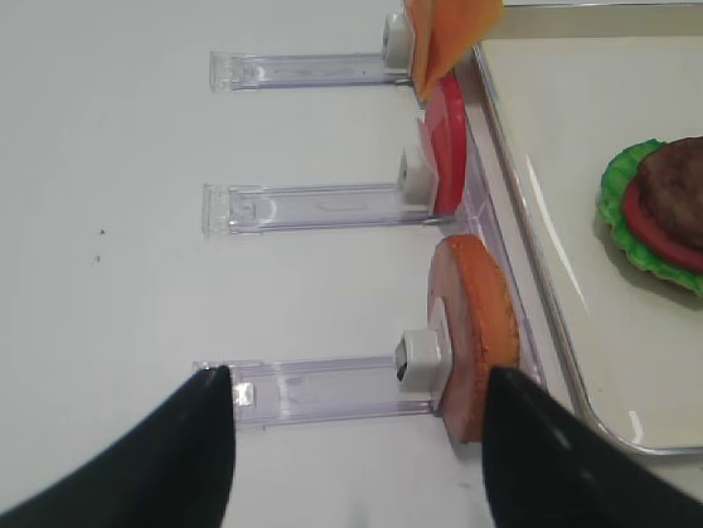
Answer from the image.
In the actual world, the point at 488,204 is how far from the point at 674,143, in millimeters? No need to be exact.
120
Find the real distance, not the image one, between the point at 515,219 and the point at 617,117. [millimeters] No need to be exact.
134
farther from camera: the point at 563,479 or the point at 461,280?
point at 461,280
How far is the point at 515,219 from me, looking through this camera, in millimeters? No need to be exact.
400
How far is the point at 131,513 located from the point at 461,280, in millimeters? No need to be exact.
208
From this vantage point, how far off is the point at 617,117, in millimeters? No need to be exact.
458
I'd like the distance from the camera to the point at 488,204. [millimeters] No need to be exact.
405
